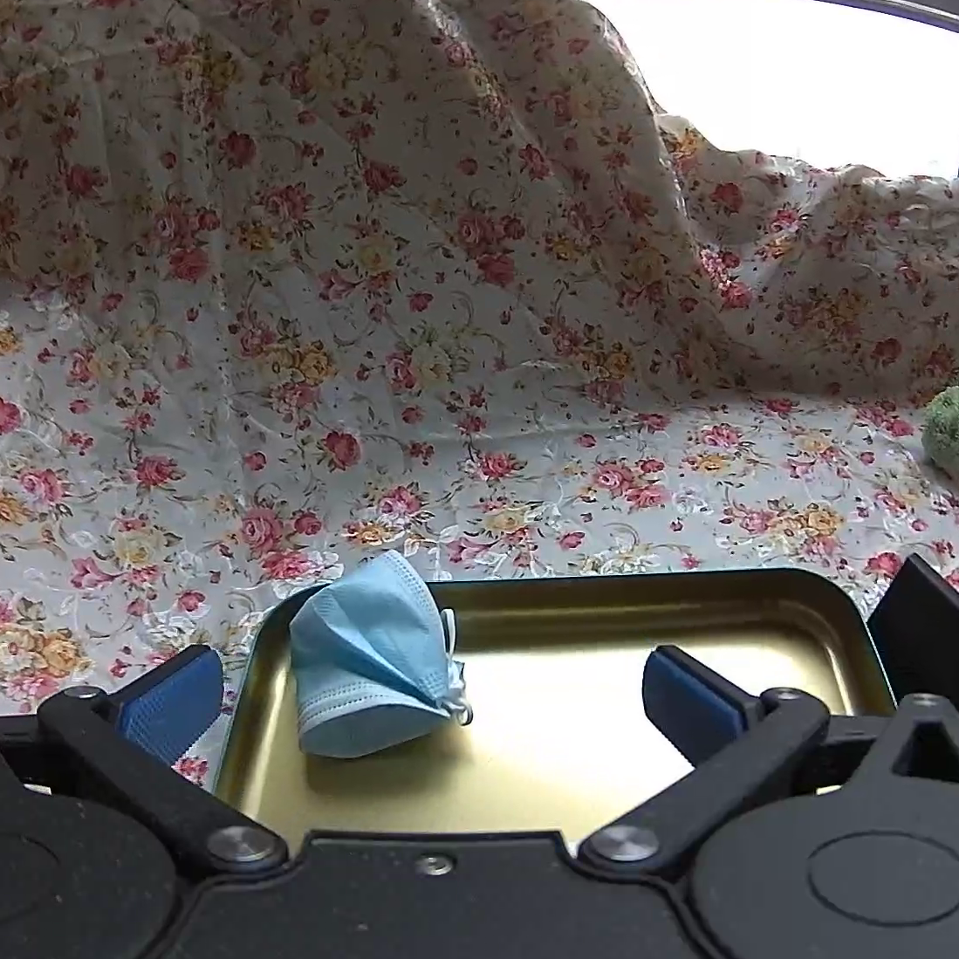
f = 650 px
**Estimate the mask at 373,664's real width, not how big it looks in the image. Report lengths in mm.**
75 millimeters

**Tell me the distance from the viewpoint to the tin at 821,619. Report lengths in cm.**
29.3 centimeters

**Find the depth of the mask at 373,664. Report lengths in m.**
0.275 meters

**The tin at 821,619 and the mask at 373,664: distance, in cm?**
22.9 centimeters

